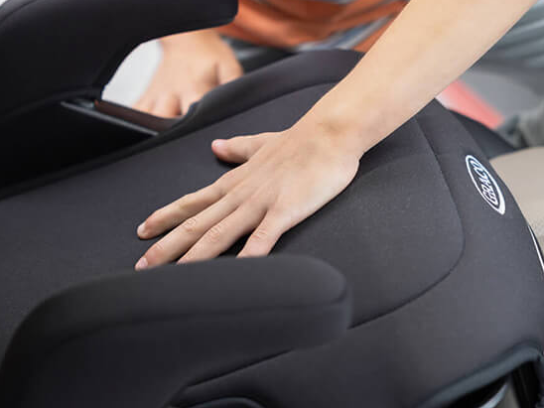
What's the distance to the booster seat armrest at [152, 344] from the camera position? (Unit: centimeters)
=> 72.4cm.
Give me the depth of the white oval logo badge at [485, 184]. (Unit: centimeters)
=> 89.1cm.
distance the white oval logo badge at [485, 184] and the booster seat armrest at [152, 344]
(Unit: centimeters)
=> 26.8cm.
